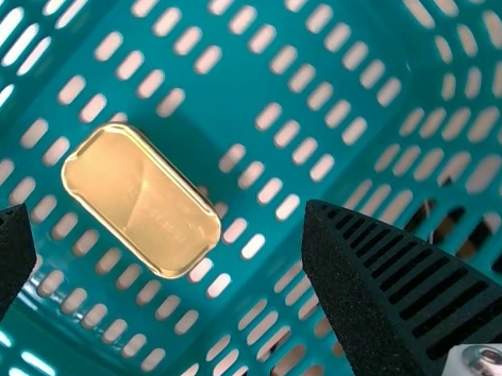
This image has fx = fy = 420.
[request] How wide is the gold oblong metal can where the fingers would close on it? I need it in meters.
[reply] 0.050
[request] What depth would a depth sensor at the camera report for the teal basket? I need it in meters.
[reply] 0.285
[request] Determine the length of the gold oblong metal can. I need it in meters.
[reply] 0.091
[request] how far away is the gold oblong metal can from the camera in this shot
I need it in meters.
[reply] 0.223
